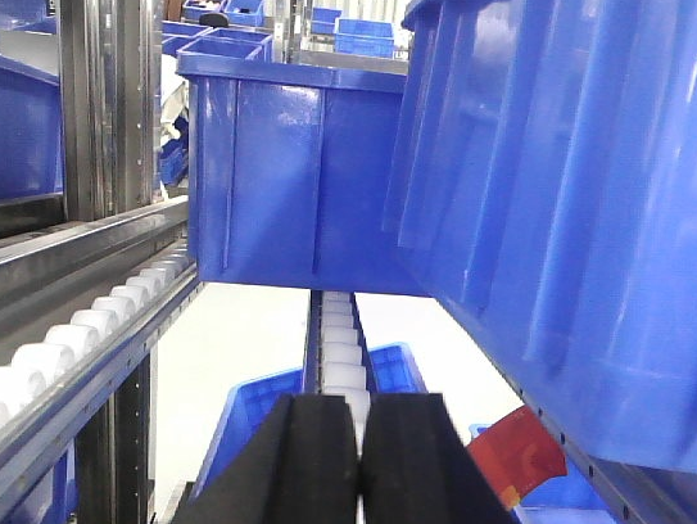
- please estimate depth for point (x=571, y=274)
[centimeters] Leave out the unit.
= 20.7
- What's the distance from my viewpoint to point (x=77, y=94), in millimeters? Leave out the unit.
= 797
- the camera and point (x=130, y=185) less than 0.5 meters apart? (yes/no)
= no
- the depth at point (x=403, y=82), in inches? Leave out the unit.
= 19.0
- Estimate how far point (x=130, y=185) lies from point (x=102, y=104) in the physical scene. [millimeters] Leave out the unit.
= 109
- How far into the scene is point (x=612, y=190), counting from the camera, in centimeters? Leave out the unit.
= 18.7
